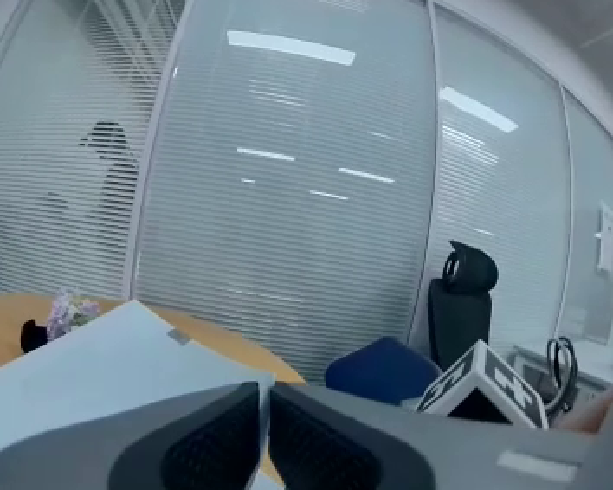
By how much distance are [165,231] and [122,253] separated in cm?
18.2

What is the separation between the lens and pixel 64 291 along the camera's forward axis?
33.0 cm

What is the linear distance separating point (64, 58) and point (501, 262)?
7.232 feet

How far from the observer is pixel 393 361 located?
702 mm

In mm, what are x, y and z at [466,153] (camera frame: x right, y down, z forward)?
(722, -407, 1077)

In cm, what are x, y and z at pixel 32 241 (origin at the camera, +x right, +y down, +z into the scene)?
(-107.4, -2.6, 69.4)

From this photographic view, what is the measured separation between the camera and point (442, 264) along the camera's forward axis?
1.042m

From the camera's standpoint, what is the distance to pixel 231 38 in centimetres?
86.2

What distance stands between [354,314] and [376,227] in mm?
335

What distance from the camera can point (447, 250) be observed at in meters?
1.048

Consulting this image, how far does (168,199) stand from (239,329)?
1.741ft

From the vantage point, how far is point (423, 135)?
1.028 m

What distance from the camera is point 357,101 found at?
967mm

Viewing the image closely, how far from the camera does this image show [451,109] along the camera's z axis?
1.061m

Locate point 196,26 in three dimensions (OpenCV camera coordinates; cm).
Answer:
(-41.1, -90.8, 83.0)

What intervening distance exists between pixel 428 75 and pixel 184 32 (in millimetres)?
1057

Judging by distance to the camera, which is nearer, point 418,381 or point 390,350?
point 418,381

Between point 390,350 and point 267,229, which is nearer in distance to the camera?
point 390,350

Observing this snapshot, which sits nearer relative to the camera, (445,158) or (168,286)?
(168,286)

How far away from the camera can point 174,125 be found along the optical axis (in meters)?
0.824

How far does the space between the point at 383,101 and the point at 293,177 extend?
0.505m
